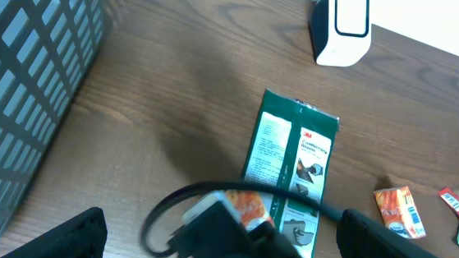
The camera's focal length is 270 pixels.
What is the depth value of the printed barcode near [412, 211]?
a: 40.1cm
b: 73.4cm
a
Gripper needs to go left or right to reach the printed barcode near [412, 211]?
a: left
b: right
b
